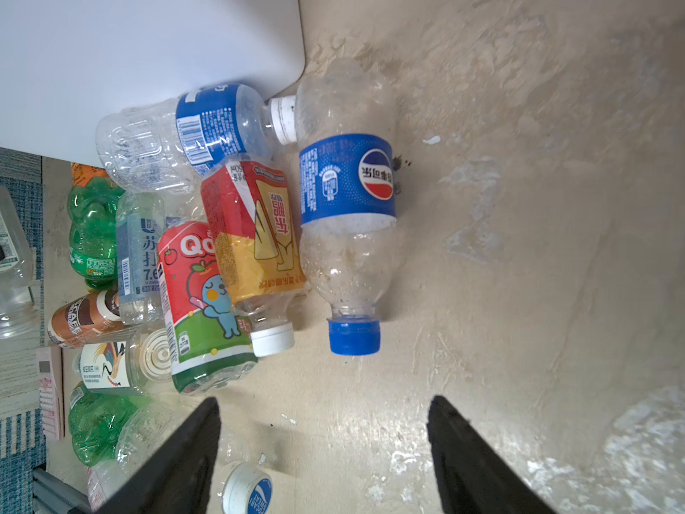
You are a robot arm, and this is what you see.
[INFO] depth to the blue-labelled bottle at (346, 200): 154 millimetres.
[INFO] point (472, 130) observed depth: 178 millimetres.
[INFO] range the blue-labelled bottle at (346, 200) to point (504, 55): 122 millimetres.
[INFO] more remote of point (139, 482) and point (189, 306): Point (189, 306).
